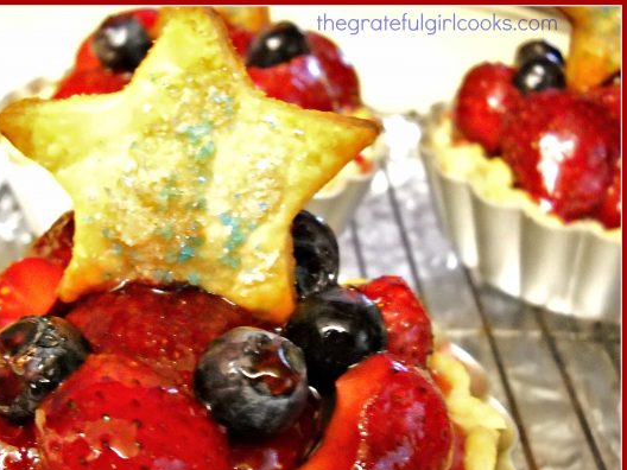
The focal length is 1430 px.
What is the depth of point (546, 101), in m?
0.307
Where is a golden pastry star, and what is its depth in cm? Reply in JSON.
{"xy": [185, 171], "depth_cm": 21.7}
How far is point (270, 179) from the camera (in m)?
0.218
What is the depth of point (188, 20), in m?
0.217
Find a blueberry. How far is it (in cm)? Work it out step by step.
Pixel: (252, 382)
Edge pixels: (207, 349), (298, 415)
Span in the image = √((298 − 207)² + (415 − 349)²) = 112 px
Actual span ≈ 1.6 cm
Depth = focal length × actual span ÷ span in the image = 1430 × 1.6 ÷ 112 = 20.4 cm
